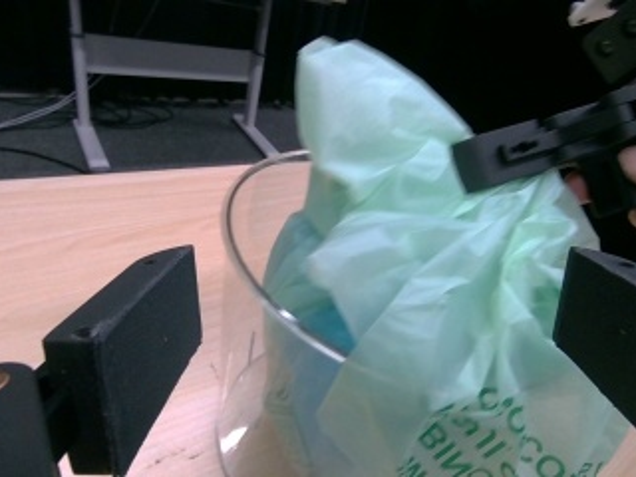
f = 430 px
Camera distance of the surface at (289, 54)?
Approx. 98.6 in
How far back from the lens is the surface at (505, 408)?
Approx. 5.1 in
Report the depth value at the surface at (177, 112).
Approx. 87.9 in
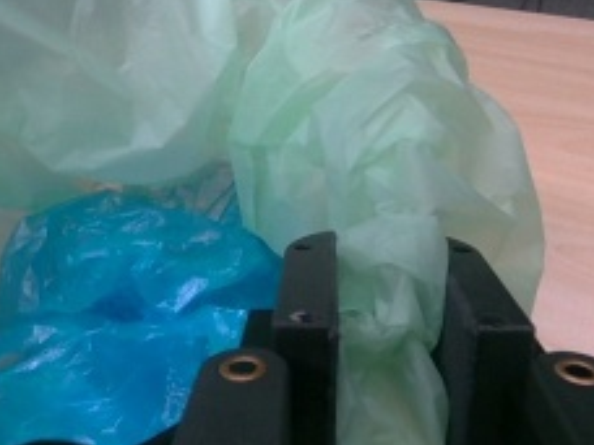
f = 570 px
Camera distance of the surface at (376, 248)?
Approx. 3.5 in
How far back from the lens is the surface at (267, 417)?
Approx. 2.4 in
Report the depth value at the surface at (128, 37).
Approx. 7.2 in
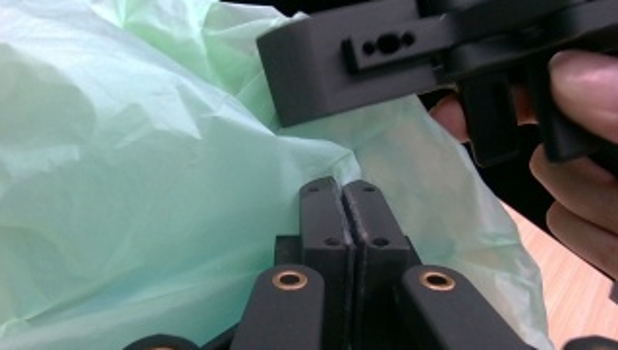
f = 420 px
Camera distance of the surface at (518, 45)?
Approx. 3.8 in
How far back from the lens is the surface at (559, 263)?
Approx. 18.5 in
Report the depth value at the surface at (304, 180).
Approx. 4.2 in
